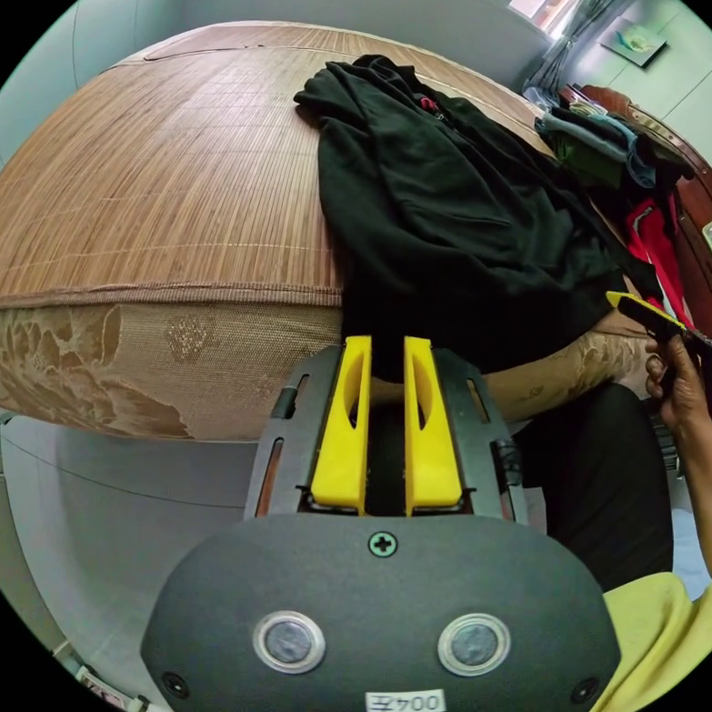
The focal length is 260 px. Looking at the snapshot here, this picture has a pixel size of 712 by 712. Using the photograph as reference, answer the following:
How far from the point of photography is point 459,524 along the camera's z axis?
50mm

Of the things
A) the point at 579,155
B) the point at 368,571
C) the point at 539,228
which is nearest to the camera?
the point at 368,571

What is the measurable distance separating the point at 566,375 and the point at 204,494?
3.212 feet

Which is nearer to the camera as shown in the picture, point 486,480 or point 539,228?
point 486,480

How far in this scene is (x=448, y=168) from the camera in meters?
0.272

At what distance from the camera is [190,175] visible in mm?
220

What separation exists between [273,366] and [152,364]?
0.370ft

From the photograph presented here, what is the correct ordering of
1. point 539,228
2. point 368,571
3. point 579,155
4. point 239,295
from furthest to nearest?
point 579,155 → point 539,228 → point 239,295 → point 368,571

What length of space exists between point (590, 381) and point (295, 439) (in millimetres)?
490

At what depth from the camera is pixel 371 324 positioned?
0.206m

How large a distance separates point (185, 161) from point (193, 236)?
14.7cm

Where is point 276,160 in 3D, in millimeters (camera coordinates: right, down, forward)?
(-102, -233, 250)

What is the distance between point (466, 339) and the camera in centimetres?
22.3

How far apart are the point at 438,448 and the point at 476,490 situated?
1.7cm

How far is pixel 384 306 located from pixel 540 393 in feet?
0.879

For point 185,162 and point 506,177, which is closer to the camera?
point 185,162

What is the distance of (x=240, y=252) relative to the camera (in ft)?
0.671

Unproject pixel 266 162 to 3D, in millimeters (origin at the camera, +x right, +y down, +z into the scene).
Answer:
(-113, -228, 246)

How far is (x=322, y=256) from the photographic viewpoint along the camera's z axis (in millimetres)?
221

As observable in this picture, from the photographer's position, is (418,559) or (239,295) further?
(239,295)

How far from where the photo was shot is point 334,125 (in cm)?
25.7

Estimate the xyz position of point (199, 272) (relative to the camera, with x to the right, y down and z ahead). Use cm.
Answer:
(-13.4, -6.9, 19.1)

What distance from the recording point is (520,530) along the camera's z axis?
0.149ft
